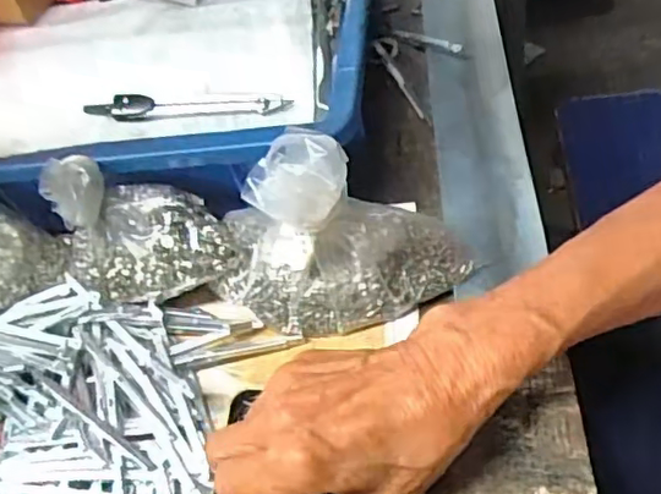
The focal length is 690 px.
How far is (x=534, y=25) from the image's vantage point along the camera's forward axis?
4.755 feet

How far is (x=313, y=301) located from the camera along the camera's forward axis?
0.36 metres

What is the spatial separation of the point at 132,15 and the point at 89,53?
3.4 centimetres

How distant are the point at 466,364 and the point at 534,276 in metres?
0.05

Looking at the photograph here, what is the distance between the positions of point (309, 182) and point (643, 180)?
0.99 m

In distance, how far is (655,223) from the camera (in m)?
0.29

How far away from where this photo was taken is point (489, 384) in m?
0.26

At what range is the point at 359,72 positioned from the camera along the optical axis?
1.242 feet

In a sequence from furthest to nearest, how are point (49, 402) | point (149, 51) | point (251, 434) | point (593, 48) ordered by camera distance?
1. point (593, 48)
2. point (149, 51)
3. point (49, 402)
4. point (251, 434)

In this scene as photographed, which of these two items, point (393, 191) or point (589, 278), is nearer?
point (589, 278)

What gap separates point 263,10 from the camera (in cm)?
39.2

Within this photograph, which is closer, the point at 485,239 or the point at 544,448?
the point at 544,448

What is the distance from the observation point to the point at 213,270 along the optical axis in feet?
1.21

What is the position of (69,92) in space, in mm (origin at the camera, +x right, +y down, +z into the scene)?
(-151, -89, 397)

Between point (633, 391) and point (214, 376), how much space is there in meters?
0.23

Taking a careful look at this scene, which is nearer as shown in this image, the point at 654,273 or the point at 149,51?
the point at 654,273

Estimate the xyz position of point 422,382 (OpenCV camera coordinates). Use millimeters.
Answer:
(35, 51, 261)

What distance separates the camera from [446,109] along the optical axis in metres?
0.45

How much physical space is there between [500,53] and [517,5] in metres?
1.12

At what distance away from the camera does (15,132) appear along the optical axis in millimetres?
401

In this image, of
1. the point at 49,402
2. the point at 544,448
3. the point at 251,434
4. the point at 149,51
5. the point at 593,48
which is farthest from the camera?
the point at 593,48

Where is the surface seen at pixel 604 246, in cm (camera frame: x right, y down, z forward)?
(11.6, 0.0, 29.2)

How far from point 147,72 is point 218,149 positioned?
0.07 meters
